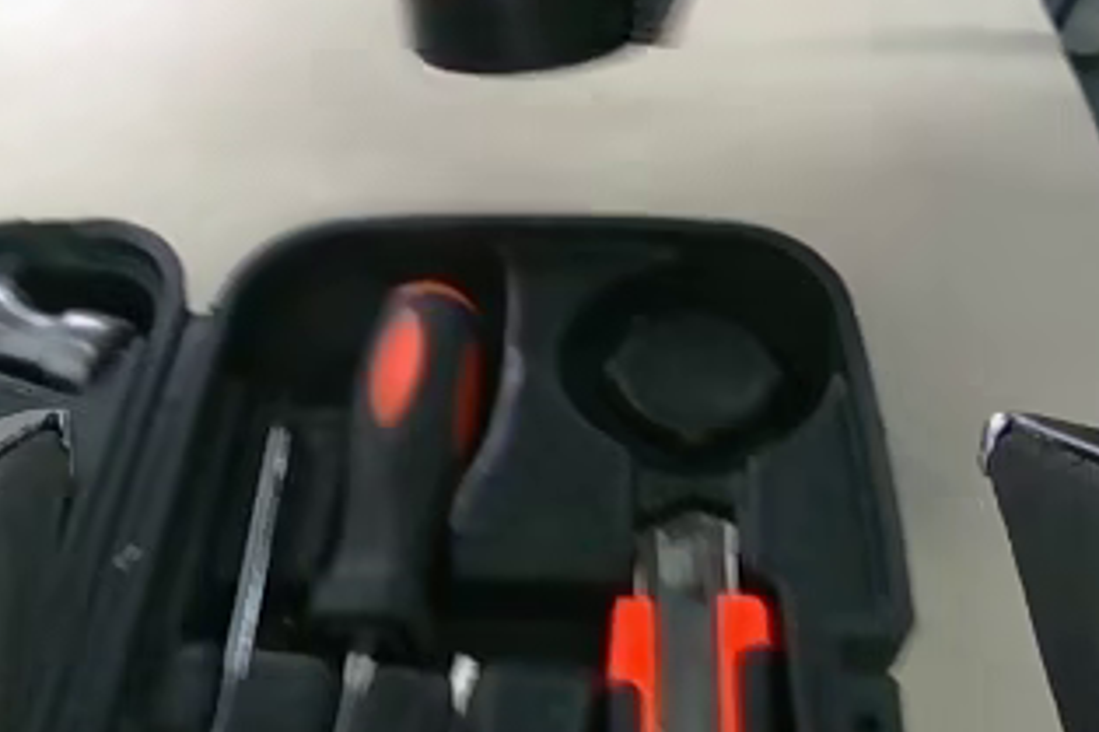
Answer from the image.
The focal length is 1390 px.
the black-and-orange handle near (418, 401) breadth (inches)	0.9
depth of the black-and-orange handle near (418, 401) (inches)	11.3
